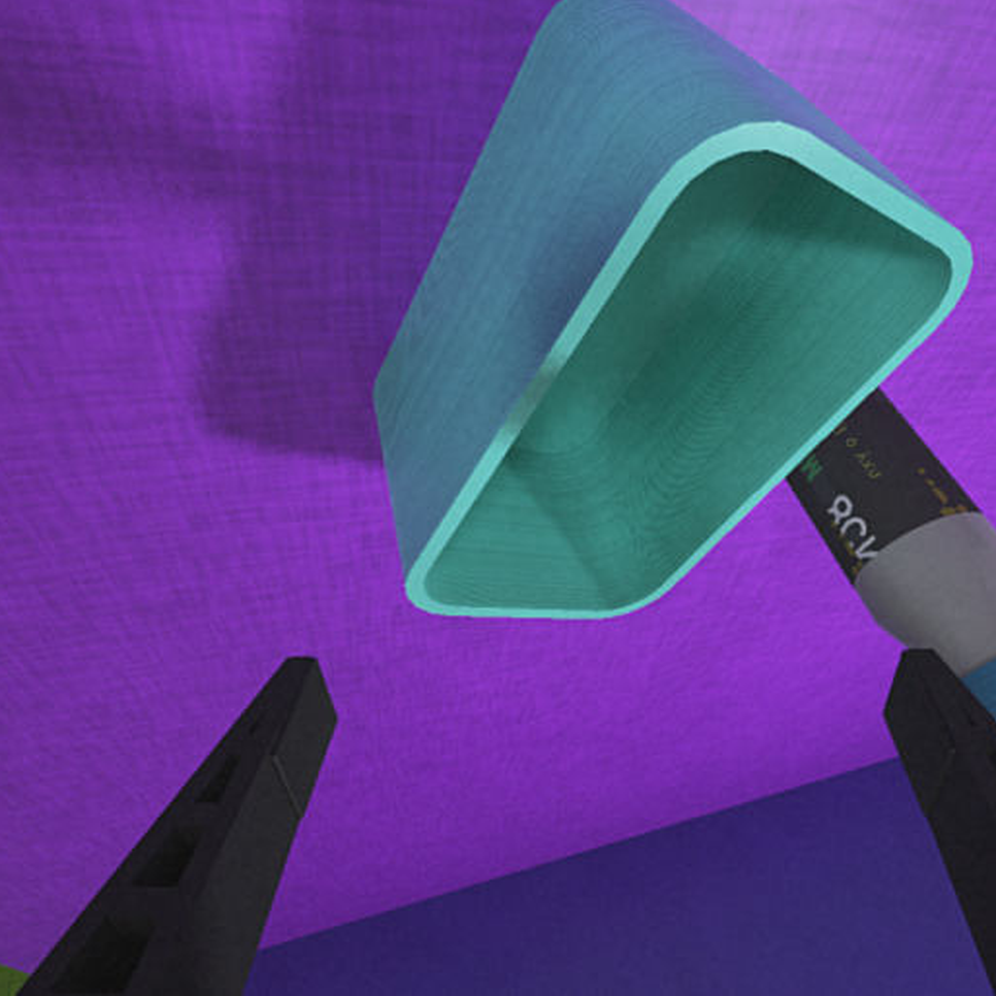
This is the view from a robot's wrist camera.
left/right distance from the fingertips to the bottle -> 9.7 cm to the right, approximately.
how far is the bin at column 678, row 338 off the gripper centerline, left or right? -> Roughly 2.5 cm to the right for the bin.
From the tips of the fingers, how far is it to the spot at column 593, row 730? -> The gap is 41.4 cm.
What is the depth value of the bin? -> The bin sits about 22.2 cm away.
To grab the spot at column 478, row 680, do I steer left or right? -> Left, I think.
